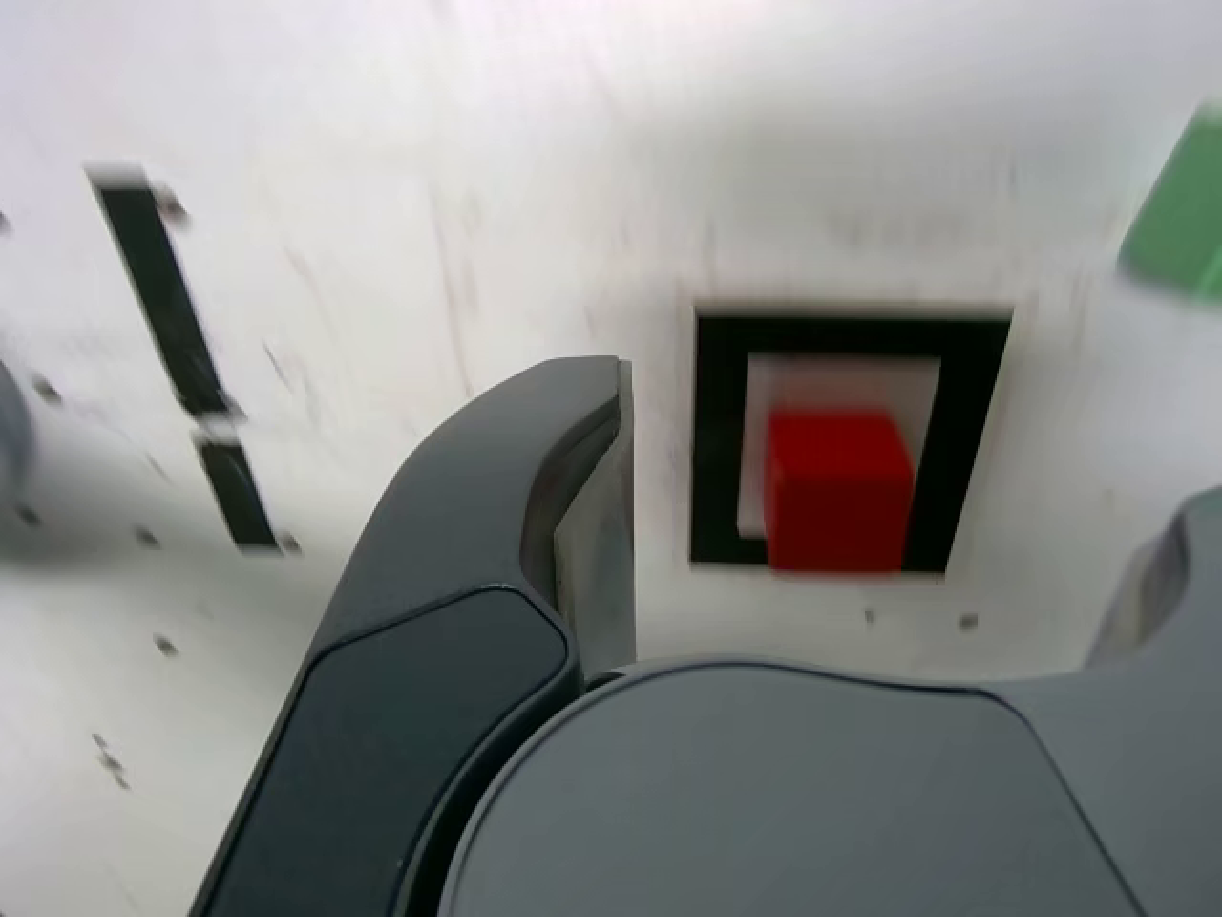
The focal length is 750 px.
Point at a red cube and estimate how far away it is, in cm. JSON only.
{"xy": [837, 486], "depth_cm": 22.1}
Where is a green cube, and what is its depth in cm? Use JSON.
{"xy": [1173, 247], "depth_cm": 20.4}
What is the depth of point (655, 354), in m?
0.241
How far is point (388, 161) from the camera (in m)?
0.219
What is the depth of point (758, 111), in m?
0.200
